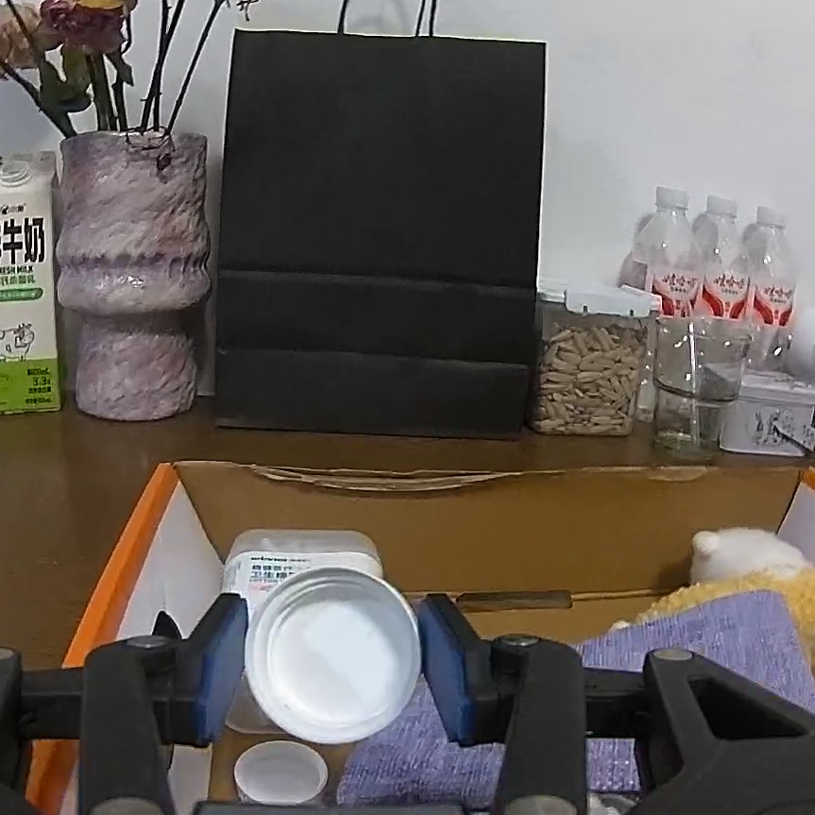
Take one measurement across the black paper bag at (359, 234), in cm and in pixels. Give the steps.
Actual size ≈ 25.3 cm
Endpoints: (216, 230), (538, 239)
Apparent size = √((538 - 216)² + (239 - 230)²) = 322 px
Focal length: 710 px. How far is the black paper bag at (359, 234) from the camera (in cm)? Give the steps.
Distance = focal length × actual size / apparent size = 710 × 25.3 / 322 = 55.8 cm
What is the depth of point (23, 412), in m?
0.589
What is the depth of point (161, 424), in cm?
57.6
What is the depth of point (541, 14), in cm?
56.6
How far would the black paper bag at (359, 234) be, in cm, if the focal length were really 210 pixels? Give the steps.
Distance = focal length × actual size / apparent size = 210 × 25.3 / 322 = 16.5 cm
